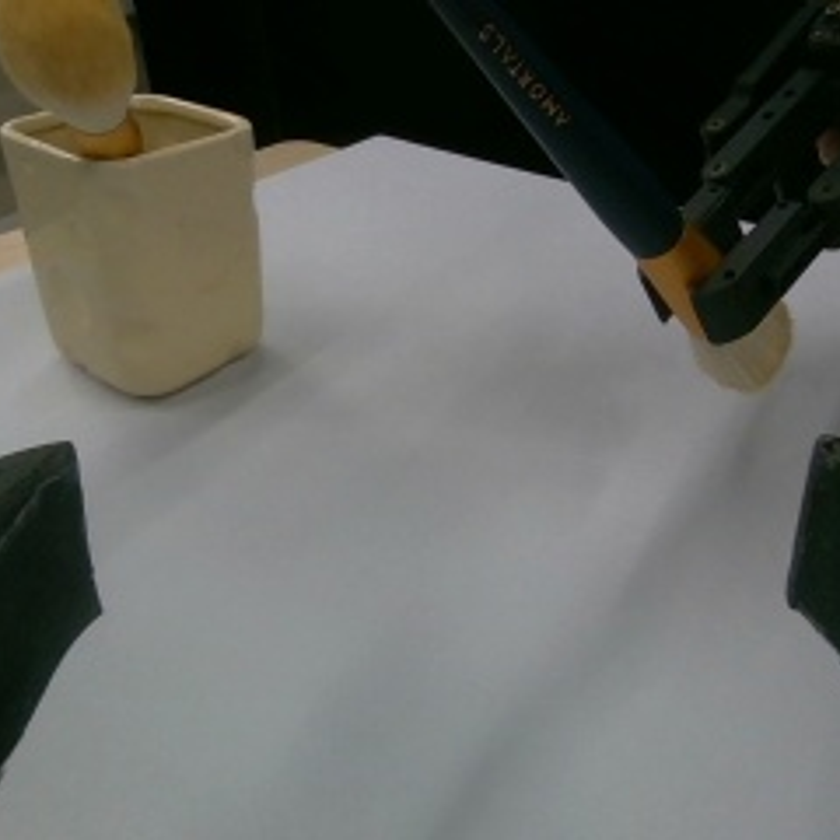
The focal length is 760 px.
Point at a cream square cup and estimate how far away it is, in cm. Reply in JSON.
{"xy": [138, 222], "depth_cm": 28.6}
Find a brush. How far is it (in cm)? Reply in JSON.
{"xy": [61, 40], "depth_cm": 23.0}
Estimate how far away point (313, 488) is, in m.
0.297
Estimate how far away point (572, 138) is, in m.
0.174
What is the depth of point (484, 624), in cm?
24.6
